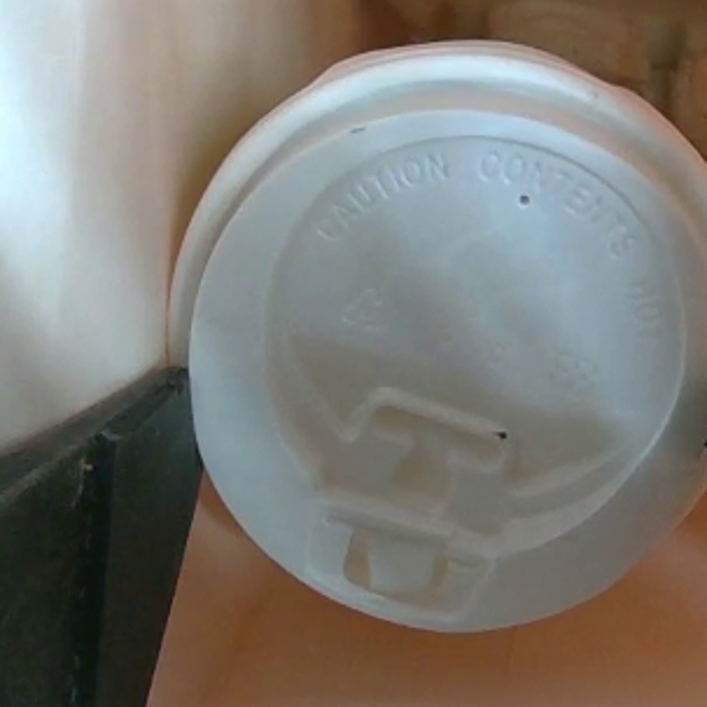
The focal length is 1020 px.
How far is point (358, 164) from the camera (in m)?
0.123
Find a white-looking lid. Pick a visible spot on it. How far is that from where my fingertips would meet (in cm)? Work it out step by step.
Where the fingertips would meet: at (452, 392), depth ≈ 14.9 cm
White-looking lid: at (465, 325), depth ≈ 13.2 cm
Ahead = object depth - fingertip depth = 13.2 - 14.9 = -1.7 cm
Right of the fingertips ≈ 0.3 cm
Down from the fingertips ≈ -1.1 cm
Distance = √(ahead² + right² + down²) = √((-1.7)² + 0.3² + (-1.1)²) = 2.0 cm
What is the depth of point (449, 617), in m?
0.149
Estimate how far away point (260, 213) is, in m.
0.126
